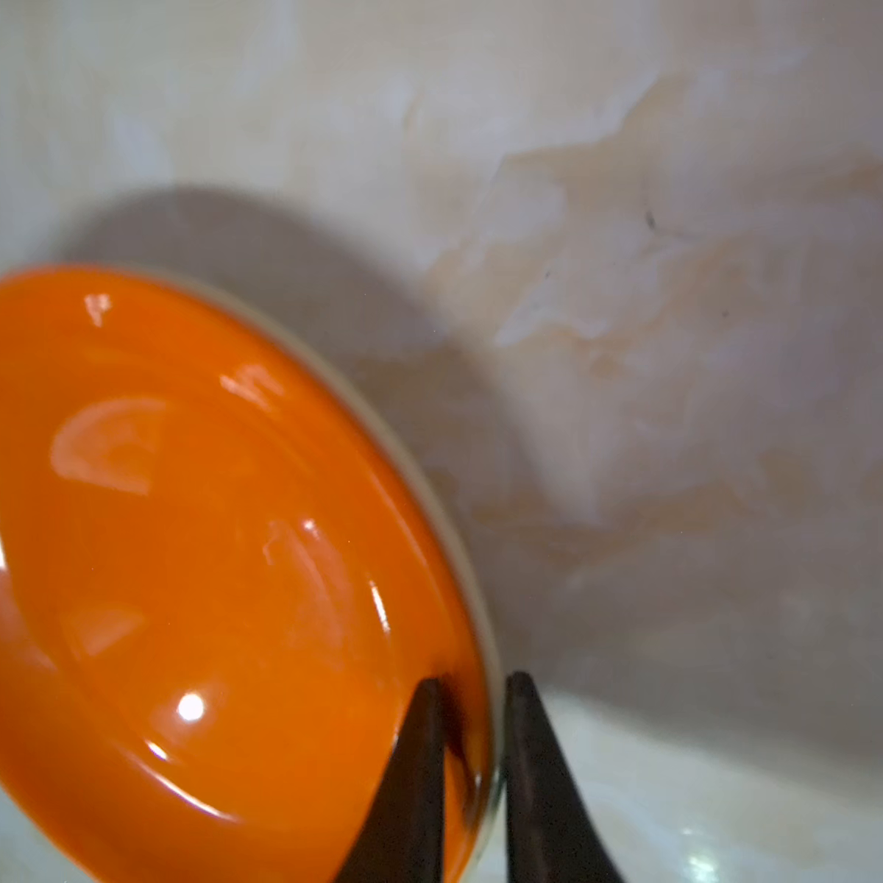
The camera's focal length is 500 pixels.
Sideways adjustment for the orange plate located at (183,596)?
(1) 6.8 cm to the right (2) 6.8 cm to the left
(2) 6.8 cm to the left
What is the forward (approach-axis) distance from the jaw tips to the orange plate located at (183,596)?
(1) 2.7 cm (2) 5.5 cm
(1) 2.7 cm
